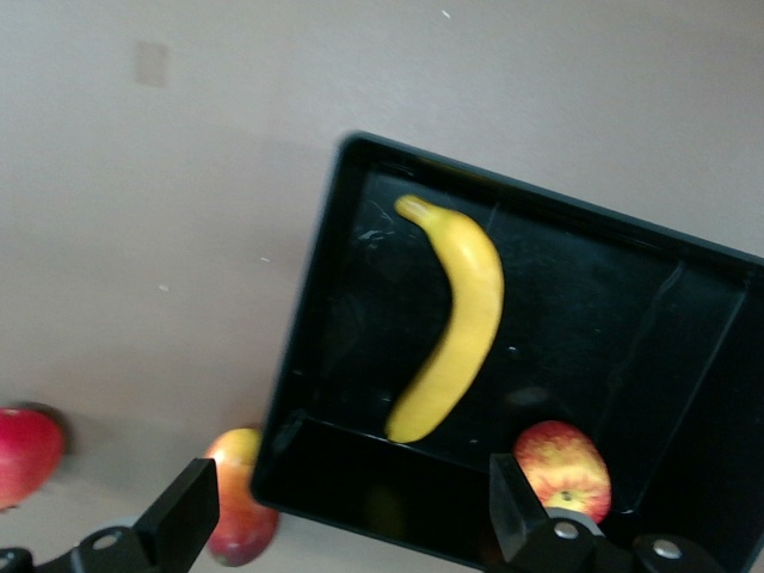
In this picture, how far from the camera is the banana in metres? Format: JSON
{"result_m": 0.32}

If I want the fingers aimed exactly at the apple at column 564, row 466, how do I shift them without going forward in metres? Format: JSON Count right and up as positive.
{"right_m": 0.13, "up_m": -0.07}

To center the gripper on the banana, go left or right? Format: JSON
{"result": "right"}

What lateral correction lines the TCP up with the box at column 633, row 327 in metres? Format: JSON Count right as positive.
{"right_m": 0.20}

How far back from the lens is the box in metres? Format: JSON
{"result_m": 0.36}

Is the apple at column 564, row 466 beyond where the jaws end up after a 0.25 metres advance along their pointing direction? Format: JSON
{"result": false}

